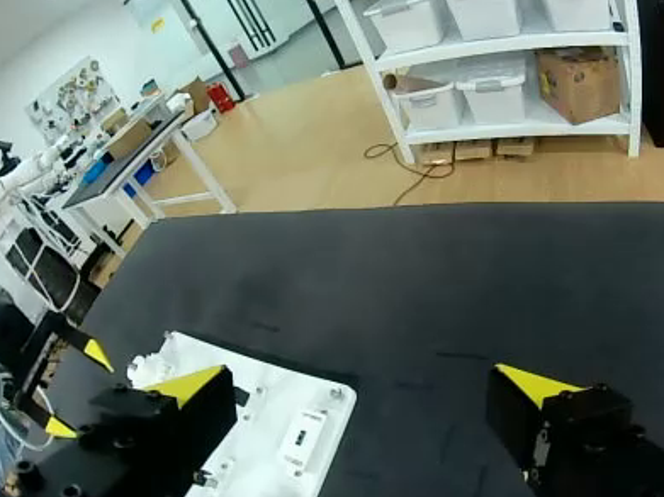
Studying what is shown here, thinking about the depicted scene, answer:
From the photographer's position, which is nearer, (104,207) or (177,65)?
(104,207)

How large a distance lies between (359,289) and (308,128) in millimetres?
2231

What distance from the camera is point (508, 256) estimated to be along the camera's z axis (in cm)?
30.7

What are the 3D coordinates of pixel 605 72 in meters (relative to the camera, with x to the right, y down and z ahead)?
(1.025, -0.696, 0.959)

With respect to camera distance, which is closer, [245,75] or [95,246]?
[95,246]

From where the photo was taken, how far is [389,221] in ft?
1.377

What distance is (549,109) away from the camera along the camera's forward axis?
1272mm

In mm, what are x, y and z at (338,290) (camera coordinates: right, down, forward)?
(7, 45, 381)

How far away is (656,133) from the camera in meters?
1.010

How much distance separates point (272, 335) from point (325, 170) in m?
1.640

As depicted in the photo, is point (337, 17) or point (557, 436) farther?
point (337, 17)

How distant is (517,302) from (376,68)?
1.345m

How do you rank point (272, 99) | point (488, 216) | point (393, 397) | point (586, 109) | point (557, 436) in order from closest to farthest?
point (557, 436)
point (393, 397)
point (488, 216)
point (586, 109)
point (272, 99)

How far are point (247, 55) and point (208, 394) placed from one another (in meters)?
3.745

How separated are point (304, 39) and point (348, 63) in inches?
18.96

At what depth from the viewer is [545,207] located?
31.9 cm

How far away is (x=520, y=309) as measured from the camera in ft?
0.877

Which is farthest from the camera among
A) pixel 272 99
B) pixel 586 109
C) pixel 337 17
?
pixel 272 99

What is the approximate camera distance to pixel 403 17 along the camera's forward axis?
3.835 feet

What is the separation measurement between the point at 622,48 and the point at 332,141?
1669mm

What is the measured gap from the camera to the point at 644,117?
3.536 feet

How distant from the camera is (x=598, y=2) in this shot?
0.745m

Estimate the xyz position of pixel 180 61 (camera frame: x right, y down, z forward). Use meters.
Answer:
(-1.714, -2.015, 3.311)
